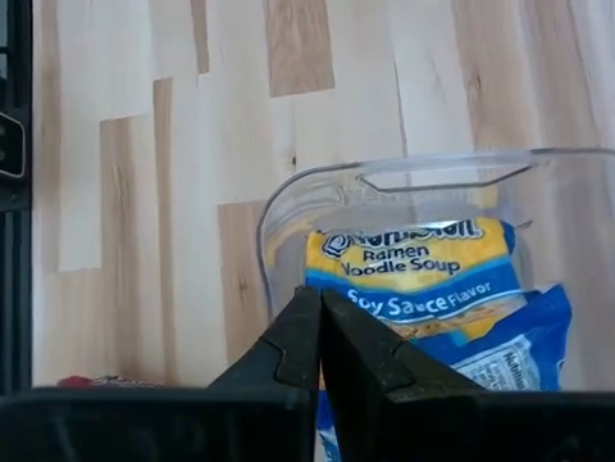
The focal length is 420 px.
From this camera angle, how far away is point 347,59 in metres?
0.29

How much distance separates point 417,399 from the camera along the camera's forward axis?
0.05 meters

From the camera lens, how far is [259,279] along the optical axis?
0.854 feet

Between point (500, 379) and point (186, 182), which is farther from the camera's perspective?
point (186, 182)

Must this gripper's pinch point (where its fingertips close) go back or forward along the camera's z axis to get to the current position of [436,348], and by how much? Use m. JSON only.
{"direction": "forward", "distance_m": 0.054}

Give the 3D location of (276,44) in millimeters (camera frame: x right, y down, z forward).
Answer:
(-23, -134, 296)

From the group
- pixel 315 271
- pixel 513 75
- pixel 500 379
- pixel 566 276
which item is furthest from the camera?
pixel 513 75

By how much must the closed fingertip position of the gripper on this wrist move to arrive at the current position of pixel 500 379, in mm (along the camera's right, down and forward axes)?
(70, 37, 53)

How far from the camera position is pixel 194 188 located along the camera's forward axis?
27.5 cm

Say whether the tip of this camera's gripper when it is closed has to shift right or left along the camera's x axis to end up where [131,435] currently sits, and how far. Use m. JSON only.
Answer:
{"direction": "left", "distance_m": 0.019}

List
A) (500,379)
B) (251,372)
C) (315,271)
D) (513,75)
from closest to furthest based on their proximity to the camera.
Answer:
(251,372)
(500,379)
(315,271)
(513,75)

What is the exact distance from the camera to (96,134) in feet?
0.95

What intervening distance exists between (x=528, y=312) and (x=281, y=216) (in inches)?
5.96

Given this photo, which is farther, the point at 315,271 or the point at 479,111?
the point at 479,111

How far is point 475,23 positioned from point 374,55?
2.99 inches

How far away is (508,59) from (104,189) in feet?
0.96

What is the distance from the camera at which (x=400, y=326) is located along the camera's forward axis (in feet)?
0.64

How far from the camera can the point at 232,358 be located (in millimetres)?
251

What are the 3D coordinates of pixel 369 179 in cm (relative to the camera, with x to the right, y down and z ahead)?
(4.0, -3.3, 27.0)

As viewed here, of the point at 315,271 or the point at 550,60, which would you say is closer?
the point at 315,271

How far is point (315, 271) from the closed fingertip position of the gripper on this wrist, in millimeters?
106

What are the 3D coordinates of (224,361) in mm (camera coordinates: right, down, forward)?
(-51, 80, 251)

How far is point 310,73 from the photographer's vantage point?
28.9 centimetres

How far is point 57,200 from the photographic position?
280 millimetres

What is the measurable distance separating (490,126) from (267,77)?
6.07 inches

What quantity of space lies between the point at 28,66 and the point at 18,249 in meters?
0.15

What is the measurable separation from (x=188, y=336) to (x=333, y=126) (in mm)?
167
